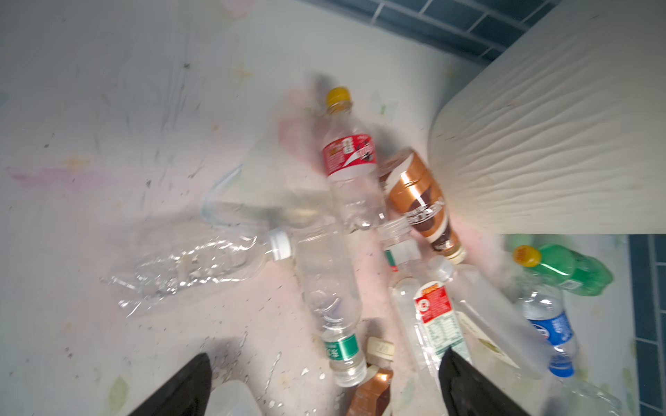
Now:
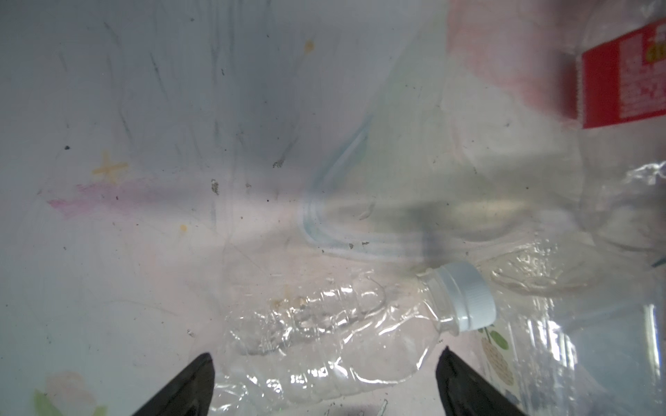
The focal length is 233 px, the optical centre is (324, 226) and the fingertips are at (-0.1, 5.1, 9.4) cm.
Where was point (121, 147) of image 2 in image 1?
[88, 152]
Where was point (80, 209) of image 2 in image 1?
[39, 183]
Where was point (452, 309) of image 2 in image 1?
[271, 247]
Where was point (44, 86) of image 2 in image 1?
[46, 110]
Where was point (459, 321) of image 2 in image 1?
[274, 253]
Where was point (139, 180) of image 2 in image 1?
[95, 172]
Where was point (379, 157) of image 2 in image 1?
[247, 181]
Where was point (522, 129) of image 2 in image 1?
[312, 179]
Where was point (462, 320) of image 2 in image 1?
[275, 252]
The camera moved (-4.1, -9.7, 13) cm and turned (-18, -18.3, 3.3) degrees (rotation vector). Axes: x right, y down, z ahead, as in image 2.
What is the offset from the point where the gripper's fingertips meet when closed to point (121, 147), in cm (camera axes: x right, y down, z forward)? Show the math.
In image 1: (88, 152)
Lens distortion: small
With the camera's turn undone = (88, 152) rotated by (18, 18.3, -3.3) degrees = (181, 101)
Disparity in x = 181 - 121 = 60 px
Pixels from centre = 181 - 324 = -143 px
Depth = (focal length * move right - pixels from centre * move ahead) / disparity = (233 * (-4.1) - (-143) * 13) / 60 = (-955.3 - (-1859)) / 60 = 903.7 / 60 = 15.1 cm
Right of the camera: about -13.1 cm
Down from the camera: about -4.9 cm
From the fingertips = (right, down, depth) - fingertips = (-13.1, -4.9, 15.1) - (-0.1, 5.1, 9.4) = (-13.0, -10.0, 5.7) cm
Between the fingers? no
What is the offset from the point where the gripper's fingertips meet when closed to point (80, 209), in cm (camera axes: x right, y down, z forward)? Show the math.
In image 1: (39, 183)
Lens distortion: small
With the camera's turn undone = (39, 183) rotated by (18, 18.3, -3.3) degrees = (158, 135)
Disparity in x = 158 - 80 = 78 px
Pixels from centre = 158 - 324 = -166 px
Depth = (focal length * move right - pixels from centre * move ahead) / disparity = (233 * (-4.1) - (-166) * 13) / 78 = (-955.3 - (-2158)) / 78 = 1202.7 / 78 = 15.4 cm
Right of the camera = (x - centre x) * depth / focal length = (80 - 324) * 15.4 / 233 = -16.1 cm
Down from the camera = (y - centre y) * depth / focal length = (209 - 226) * 15.4 / 233 = -1.1 cm
From the fingertips = (right, down, depth) - fingertips = (-16.1, -1.1, 15.4) - (-0.1, 5.1, 9.4) = (-16.0, -6.2, 6.0) cm
Between the fingers? no
